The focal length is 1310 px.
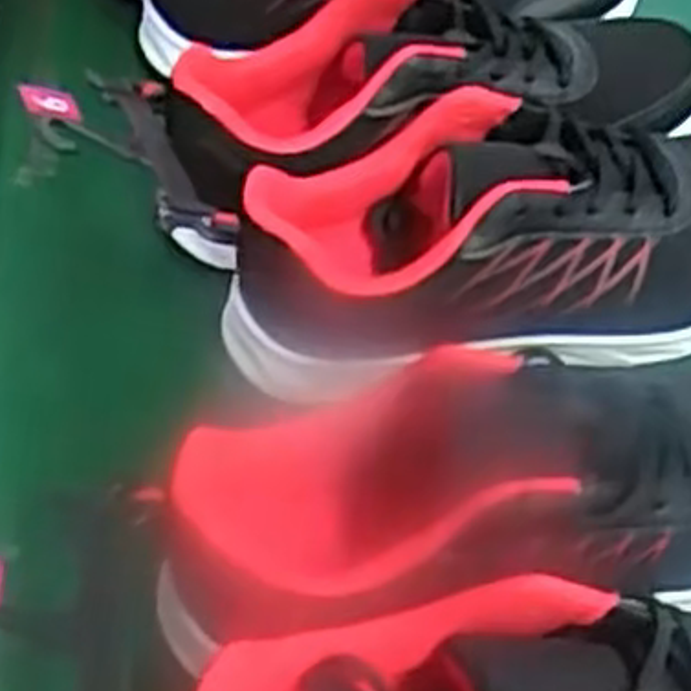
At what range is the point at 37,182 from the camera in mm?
664

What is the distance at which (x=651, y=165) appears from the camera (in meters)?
0.563

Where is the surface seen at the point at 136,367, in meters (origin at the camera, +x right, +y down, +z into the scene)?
(-0.104, 0.011, 0.657)

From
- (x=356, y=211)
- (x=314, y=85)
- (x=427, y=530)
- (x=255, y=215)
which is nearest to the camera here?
(x=427, y=530)

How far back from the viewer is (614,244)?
0.527m

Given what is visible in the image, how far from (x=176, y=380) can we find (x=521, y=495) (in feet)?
0.914

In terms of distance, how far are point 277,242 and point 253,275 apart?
23 millimetres

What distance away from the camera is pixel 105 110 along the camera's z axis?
0.548 meters

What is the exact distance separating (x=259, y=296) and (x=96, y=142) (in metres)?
0.088

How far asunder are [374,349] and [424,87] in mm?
121

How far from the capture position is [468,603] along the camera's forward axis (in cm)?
39.5

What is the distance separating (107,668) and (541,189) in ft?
0.798

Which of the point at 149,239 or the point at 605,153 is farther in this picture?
the point at 149,239

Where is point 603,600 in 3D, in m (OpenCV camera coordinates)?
(0.077, 0.076, 0.385)

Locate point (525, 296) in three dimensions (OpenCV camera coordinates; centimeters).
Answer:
(7.2, -2.0, 52.6)

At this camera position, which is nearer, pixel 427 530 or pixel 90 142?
pixel 427 530

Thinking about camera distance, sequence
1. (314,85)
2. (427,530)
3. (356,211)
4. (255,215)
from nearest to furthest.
(427,530)
(255,215)
(356,211)
(314,85)

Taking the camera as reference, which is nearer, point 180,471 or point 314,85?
point 180,471

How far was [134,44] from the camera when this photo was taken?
2.441ft

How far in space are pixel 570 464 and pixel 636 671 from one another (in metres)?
0.070

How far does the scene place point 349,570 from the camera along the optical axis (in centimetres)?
42.7

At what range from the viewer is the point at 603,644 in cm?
40.7

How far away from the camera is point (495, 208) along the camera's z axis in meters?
0.501
